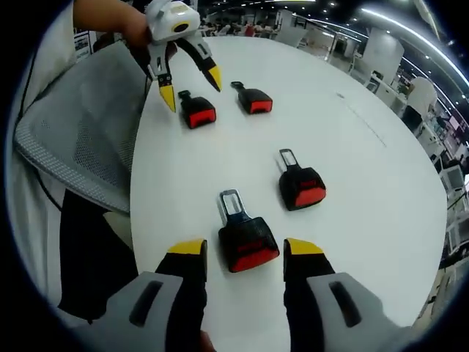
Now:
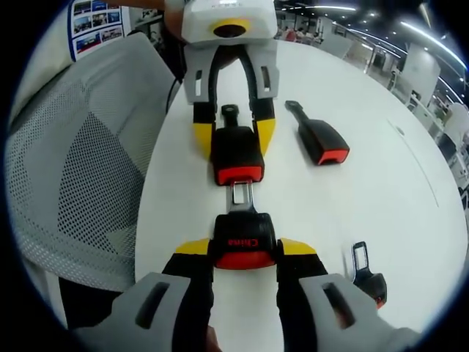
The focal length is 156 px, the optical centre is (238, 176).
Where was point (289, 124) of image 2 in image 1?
[233, 96]
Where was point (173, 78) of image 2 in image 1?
[144, 75]
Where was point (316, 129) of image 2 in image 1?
[248, 93]
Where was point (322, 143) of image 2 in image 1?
[250, 99]
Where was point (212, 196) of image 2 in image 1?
[182, 137]
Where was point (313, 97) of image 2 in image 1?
[254, 77]
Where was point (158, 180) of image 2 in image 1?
[145, 136]
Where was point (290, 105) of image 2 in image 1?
[234, 84]
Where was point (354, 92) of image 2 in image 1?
[296, 70]
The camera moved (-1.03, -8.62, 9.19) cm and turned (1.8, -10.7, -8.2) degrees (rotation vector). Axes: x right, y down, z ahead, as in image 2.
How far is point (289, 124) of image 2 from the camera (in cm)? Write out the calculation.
Match in image 1: (233, 96)
Lens distortion: too large to triangulate
Estimated depth ≈ 23.7 cm
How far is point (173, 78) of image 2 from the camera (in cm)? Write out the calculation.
Match in image 1: (144, 75)
Lens distortion: too large to triangulate
Estimated depth ≈ 31.1 cm
